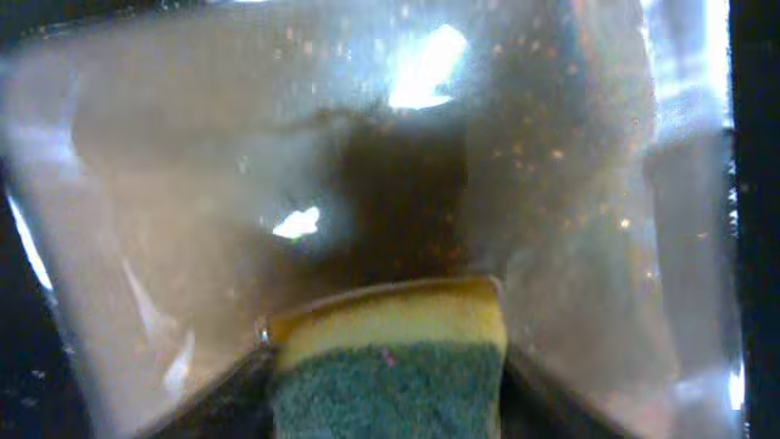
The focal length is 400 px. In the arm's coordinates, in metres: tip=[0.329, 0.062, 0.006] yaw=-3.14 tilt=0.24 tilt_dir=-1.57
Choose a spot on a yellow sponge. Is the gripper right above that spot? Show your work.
Yellow sponge: at (390, 328)
Where the gripper would land: (385, 363)
Gap right in the image: about 0.001 m
Gap up in the image: about 0.015 m
Image right, in the arm's axes = (cos(yaw), sin(yaw)) = (cos(-3.14), sin(-3.14)) = (-1.000, -0.002)
Image up, in the arm's axes = (-sin(yaw), cos(yaw)) = (0.002, -1.000)
Move = gap right * image right + gap up * image up = 0.001 * (-1.000, -0.002) + 0.015 * (0.002, -1.000) = (-0.001, -0.015) m
New position = tip + move = (0.329, 0.062) + (-0.001, -0.015) = (0.328, 0.047) m
Length of the move = sqrt((-0.001)^2 + (-0.015)^2) = 0.015 m
Lined up (within 0.02 m)? 0.015 < 0.02, so yes
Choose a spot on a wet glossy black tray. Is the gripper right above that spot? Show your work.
Wet glossy black tray: at (183, 183)
Where the gripper would land: (385, 363)
Gap right in the image: about -0.051 m
Gap up in the image: about 0.042 m
Image right, in the arm's axes = (cos(yaw), sin(yaw)) = (cos(-3.14), sin(-3.14)) = (-1.000, -0.002)
Image up, in the arm's axes = (-sin(yaw), cos(yaw)) = (0.002, -1.000)
Move = gap right * image right + gap up * image up = -0.051 * (-1.000, -0.002) + 0.042 * (0.002, -1.000) = (0.051, -0.042) m
New position = tip + move = (0.329, 0.062) + (0.051, -0.042) = (0.380, 0.020) m
Length of the move = sqrt(0.051^2 + (-0.042)^2) = 0.066 m
Lined up (within 0.02 m)? 0.066 >= 0.02, so no
